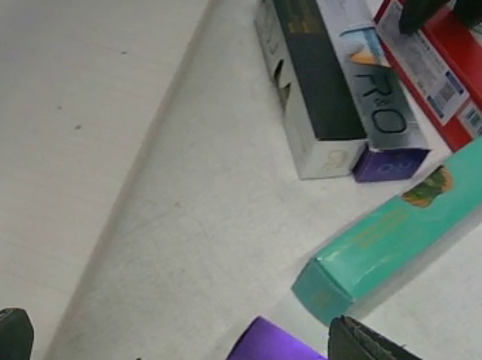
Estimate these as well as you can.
Which side of the frame should the arm head for if it wants to avoid the teal carton @ x=348, y=270: right or left?
(1) left
(2) right
1
Scanning the image from left to right, would you reach the red toothpaste after or before the gripper?
(1) before
(2) after
2
